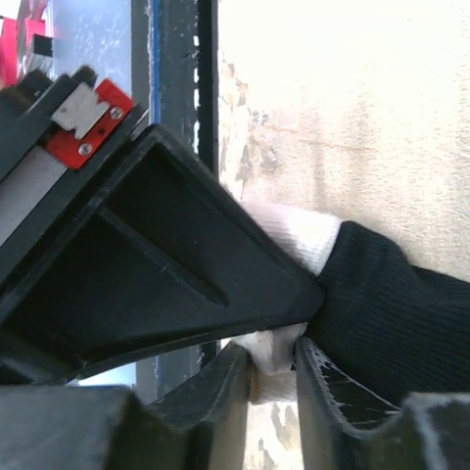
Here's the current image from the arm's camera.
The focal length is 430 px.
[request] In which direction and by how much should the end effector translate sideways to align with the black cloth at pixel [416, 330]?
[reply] Should be 4.1 cm to the right.
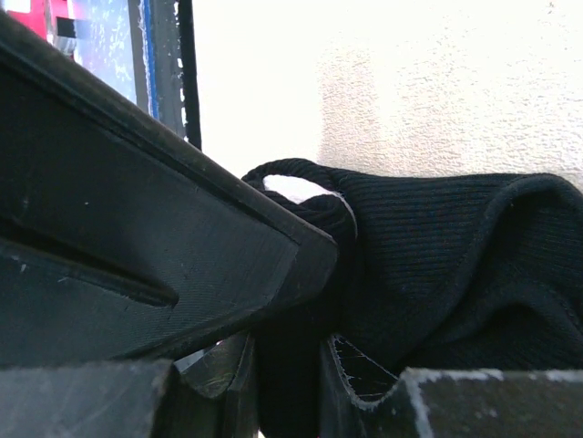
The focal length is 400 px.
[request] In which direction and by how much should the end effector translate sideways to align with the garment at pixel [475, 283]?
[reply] Should be 4.5 cm to the right.
